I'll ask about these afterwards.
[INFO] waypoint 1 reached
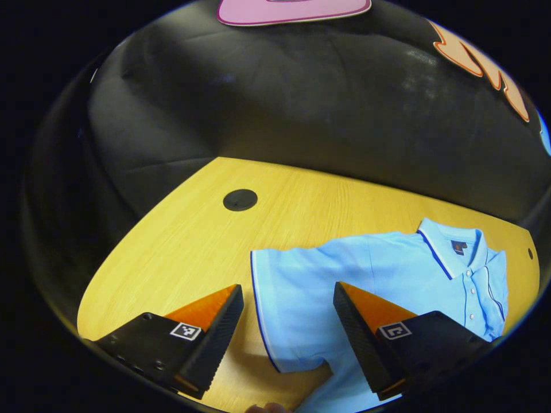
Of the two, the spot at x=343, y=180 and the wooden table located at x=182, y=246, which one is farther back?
the spot at x=343, y=180
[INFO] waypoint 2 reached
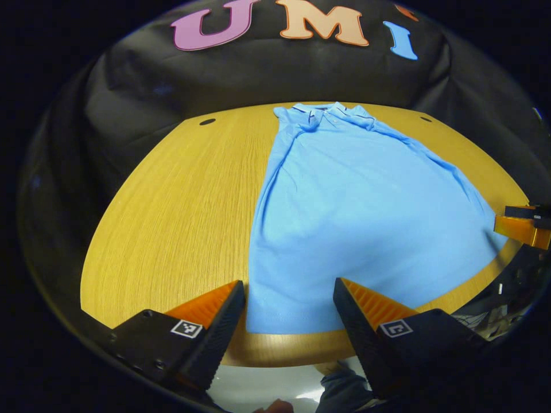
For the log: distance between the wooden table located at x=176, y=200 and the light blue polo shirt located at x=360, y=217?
24.5 cm
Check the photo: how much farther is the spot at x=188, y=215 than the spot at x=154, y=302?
8.4 cm
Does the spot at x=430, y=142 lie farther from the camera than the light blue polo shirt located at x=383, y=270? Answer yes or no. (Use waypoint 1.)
yes
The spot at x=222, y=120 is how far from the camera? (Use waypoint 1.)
30.0 cm
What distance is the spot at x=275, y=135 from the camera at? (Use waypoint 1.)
30.0 cm
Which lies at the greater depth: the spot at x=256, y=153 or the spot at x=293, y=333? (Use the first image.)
the spot at x=256, y=153
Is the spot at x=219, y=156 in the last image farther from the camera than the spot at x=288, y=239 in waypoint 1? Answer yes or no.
yes
